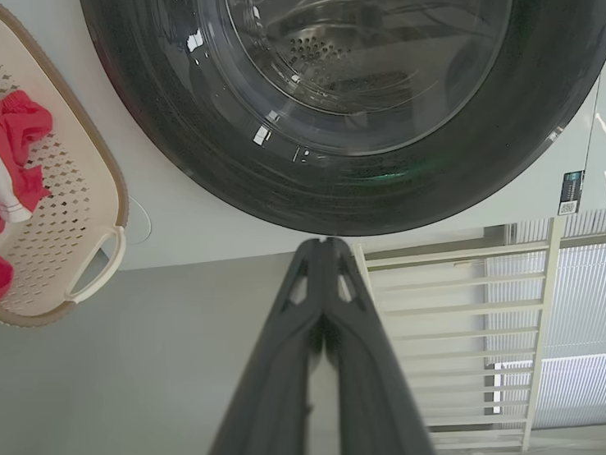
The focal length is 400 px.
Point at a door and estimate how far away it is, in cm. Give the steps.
Location: (154, 98)
Endpoints: (102, 64), (602, 64)
Size in pixels = 602 - 102 = 500 px
Real size ≈ 47.3 cm
Distance = focal length * real size / size in pixels = 400 * 47.3 / 500 = 37.8 cm
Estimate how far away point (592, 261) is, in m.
1.921
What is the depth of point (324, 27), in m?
0.431
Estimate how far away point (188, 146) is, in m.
0.438
